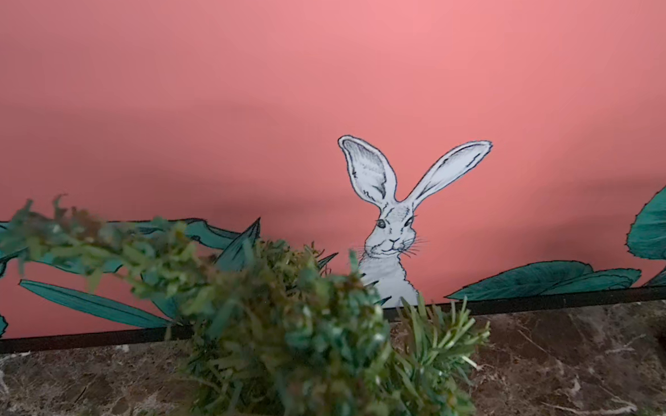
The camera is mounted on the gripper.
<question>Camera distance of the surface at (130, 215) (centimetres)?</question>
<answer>I'd estimate 38.5 centimetres.</answer>
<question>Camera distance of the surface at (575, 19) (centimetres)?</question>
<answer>I'd estimate 31.2 centimetres.</answer>
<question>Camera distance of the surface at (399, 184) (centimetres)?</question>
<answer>I'd estimate 41.9 centimetres.</answer>
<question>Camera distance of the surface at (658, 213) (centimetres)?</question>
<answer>I'd estimate 53.5 centimetres.</answer>
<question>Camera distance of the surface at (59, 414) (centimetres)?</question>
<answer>I'd estimate 45.5 centimetres.</answer>
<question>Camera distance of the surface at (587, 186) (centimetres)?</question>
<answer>I'd estimate 47.4 centimetres.</answer>
